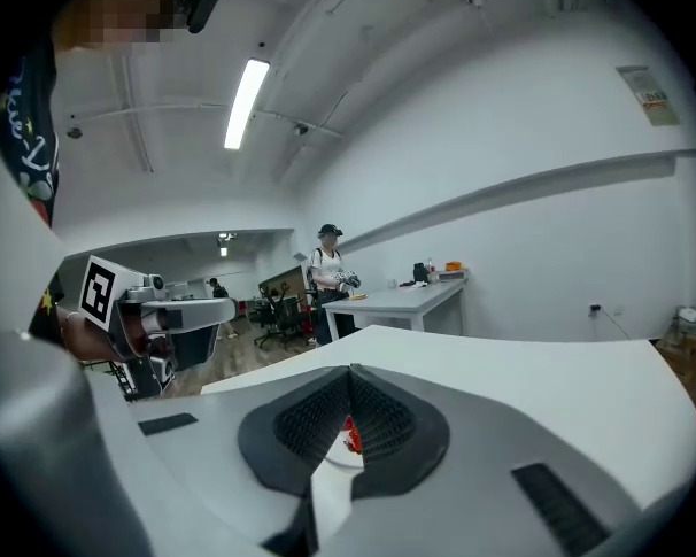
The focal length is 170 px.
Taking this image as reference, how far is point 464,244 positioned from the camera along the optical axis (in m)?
1.44

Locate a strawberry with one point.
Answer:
(353, 436)

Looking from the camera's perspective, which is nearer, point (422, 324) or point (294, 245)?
point (422, 324)

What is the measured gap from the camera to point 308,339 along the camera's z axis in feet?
10.23

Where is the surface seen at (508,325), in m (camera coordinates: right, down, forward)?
(1.459, 0.432, 1.220)

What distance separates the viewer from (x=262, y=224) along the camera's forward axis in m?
2.97

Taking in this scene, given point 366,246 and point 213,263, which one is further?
point 213,263

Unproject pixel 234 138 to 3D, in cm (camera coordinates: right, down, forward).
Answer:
(-134.1, -165.3, 150.5)

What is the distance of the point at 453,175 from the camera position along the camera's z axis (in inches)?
51.15

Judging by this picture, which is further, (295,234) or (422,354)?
(295,234)

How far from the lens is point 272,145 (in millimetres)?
2308

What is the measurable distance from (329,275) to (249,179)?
2.75m

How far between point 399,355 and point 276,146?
131.95 inches

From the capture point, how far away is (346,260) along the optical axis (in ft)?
9.24

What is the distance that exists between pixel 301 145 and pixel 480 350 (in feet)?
10.33

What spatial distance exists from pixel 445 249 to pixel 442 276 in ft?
0.88

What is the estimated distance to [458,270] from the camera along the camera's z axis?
1420 millimetres

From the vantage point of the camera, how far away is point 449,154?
1.26 m
